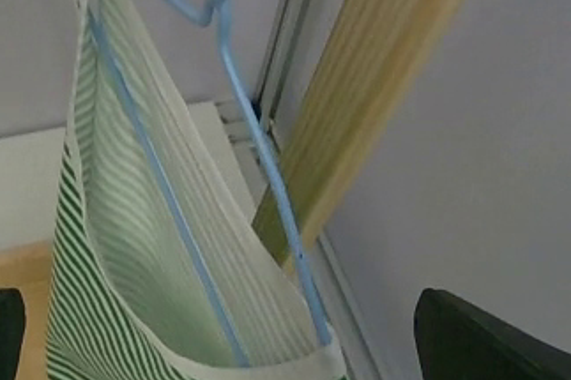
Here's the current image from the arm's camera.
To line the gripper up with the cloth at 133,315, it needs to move 5 cm to the left.
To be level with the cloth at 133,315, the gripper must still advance 11 cm.
